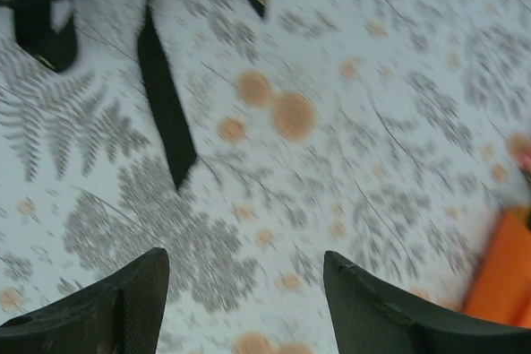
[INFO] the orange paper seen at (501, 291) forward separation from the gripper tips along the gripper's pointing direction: 74 mm
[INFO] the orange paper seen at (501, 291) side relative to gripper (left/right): right
